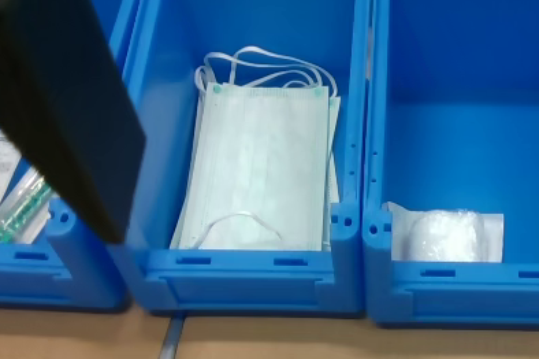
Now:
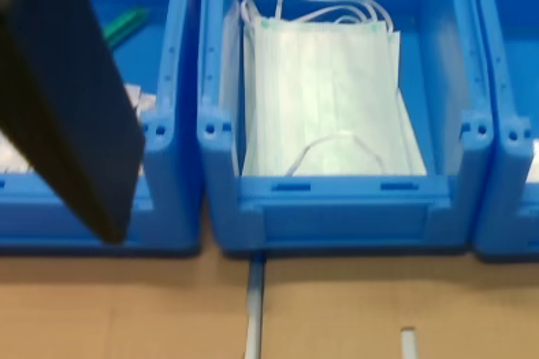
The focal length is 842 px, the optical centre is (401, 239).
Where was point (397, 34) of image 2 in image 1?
[338, 99]
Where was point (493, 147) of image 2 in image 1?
[358, 237]
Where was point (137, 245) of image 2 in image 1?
[69, 303]
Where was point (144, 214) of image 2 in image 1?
[66, 281]
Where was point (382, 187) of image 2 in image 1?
[275, 262]
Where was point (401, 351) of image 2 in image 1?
out of view
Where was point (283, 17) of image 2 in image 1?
[236, 81]
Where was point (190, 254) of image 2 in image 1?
[118, 311]
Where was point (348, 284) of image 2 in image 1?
[252, 343]
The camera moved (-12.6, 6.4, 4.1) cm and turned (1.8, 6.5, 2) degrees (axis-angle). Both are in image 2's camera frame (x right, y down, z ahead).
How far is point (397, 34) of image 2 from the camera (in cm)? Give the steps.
Same point in image 1: (338, 99)
Lens distortion: small
Without the rotation = (338, 99) rotated by (-1.8, -6.5, -2) degrees = (237, 128)
Parallax in x = 237 − 397 = -160 px
Pixels from centre = 237 − 401 = -164 px
Depth = (focal length × move right − pixels from centre × move ahead) / parallax = (842 × (-12.6) − (-164) × 4.1) / (-160) = (-10609.2 − (-672.4)) / (-160) = -9936.8 / (-160) = 62.1 cm
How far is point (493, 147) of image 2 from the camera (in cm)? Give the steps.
Same point in image 1: (358, 237)
Lens distortion: small
Without the rotation = (358, 237) rotated by (-1.8, -6.5, -2) degrees = (262, 267)
Parallax in x = 262 − 493 = -231 px
Pixels from centre = 262 − 401 = -139 px
Depth = (focal length × move right − pixels from centre × move ahead) / parallax = (842 × (-12.6) − (-139) × 4.1) / (-231) = (-10609.2 − (-569.9)) / (-231) = -10039.3 / (-231) = 43.5 cm
